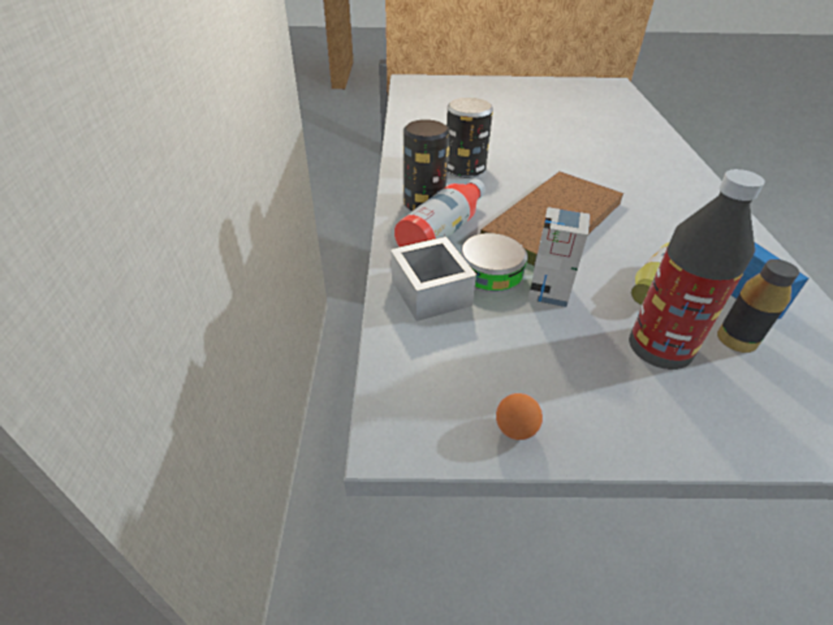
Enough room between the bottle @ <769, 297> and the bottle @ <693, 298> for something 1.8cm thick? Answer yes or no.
Yes
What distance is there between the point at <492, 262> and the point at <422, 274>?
9.0cm
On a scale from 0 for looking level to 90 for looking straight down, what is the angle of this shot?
43°
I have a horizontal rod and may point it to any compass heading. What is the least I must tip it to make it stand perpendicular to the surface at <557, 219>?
90°
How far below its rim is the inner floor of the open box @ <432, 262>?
4.0cm
